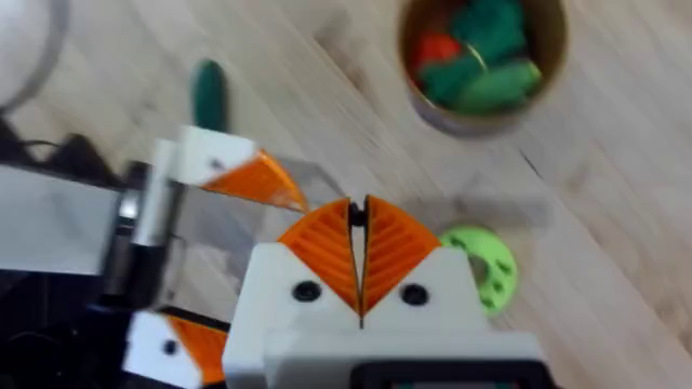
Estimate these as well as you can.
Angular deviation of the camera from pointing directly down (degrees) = 7
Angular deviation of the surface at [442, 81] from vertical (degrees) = 86
